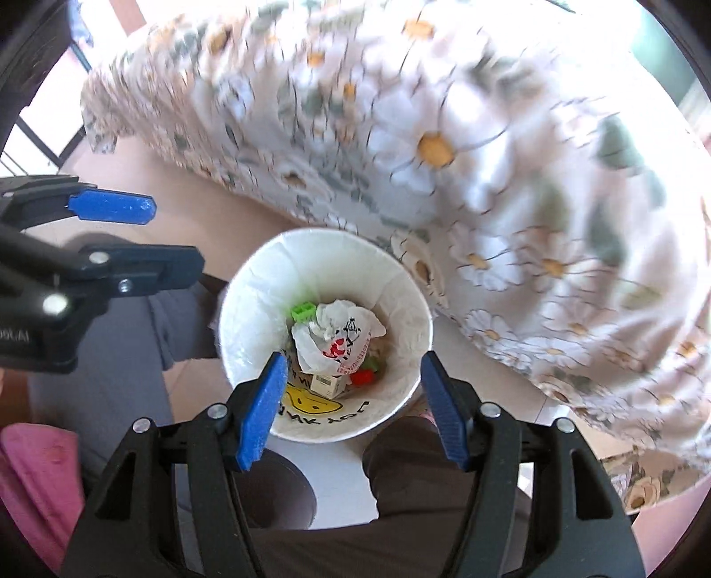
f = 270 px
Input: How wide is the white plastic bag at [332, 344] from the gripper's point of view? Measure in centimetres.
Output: 15.3
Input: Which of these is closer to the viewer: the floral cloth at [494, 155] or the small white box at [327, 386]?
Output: floral cloth
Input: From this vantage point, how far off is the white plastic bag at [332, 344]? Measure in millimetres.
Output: 454
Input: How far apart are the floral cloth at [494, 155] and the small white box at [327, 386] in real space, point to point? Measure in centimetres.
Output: 41.9
